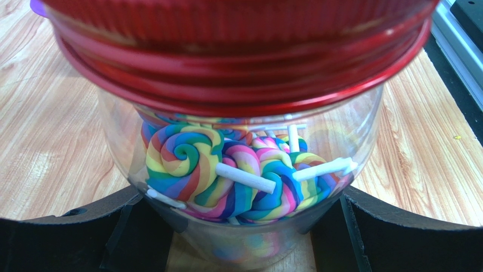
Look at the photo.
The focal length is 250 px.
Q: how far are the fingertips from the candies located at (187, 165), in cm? ~8.1 centimeters
